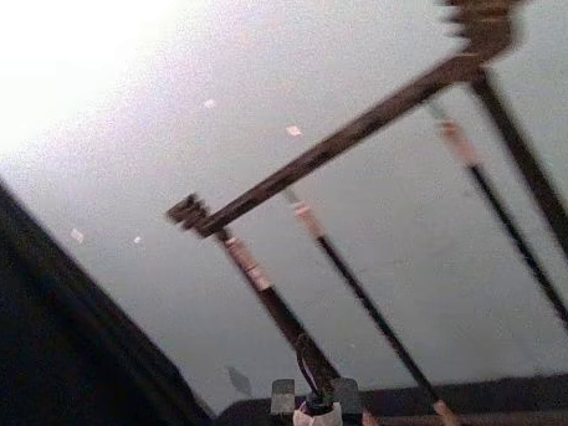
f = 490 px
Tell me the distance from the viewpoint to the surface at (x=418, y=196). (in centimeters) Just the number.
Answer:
48.3
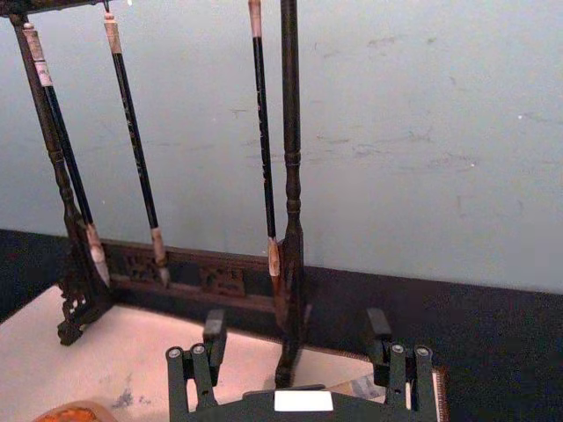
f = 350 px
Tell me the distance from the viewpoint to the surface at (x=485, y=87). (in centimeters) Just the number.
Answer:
35.1
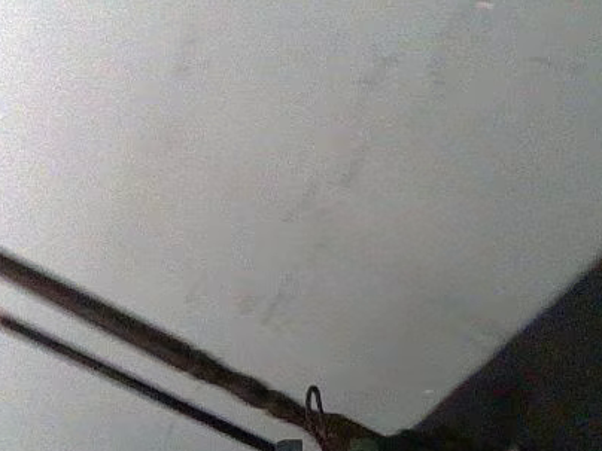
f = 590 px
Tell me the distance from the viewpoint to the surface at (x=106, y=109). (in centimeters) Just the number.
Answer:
38.0
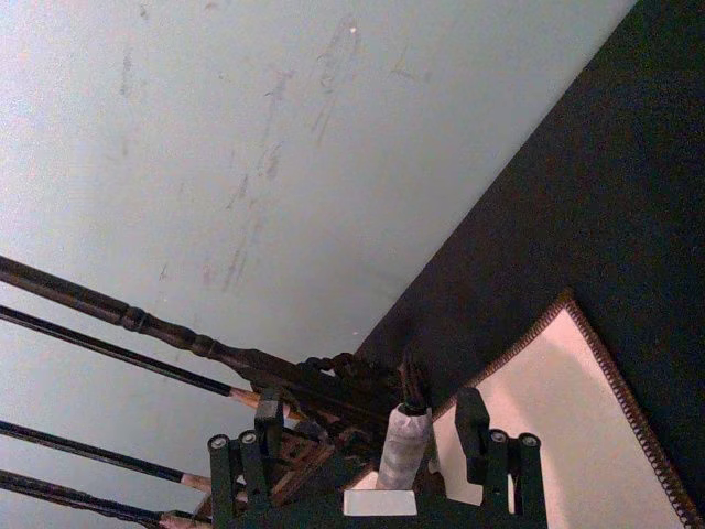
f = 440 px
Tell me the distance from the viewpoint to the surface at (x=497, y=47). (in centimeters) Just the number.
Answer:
29.9
